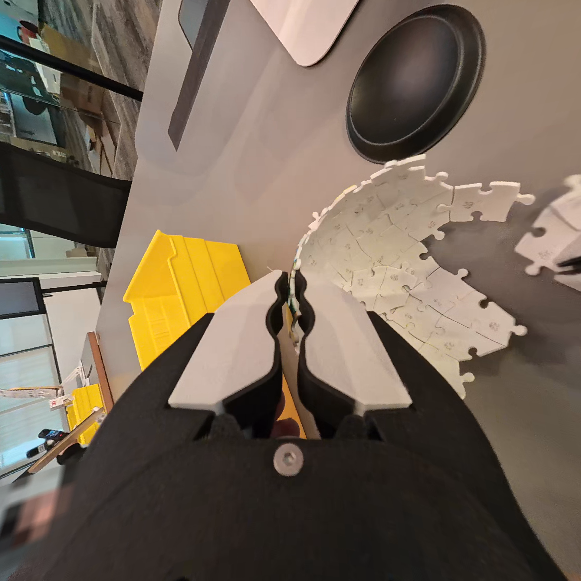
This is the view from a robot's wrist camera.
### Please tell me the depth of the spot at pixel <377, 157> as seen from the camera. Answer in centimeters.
19 centimeters

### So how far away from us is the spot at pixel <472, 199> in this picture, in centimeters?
13 centimeters

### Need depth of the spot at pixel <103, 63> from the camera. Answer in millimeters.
2662 millimeters

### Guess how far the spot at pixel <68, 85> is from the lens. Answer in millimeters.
2777 millimeters

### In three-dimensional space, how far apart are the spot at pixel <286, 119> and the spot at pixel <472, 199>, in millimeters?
200 millimeters

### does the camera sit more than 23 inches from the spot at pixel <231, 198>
no

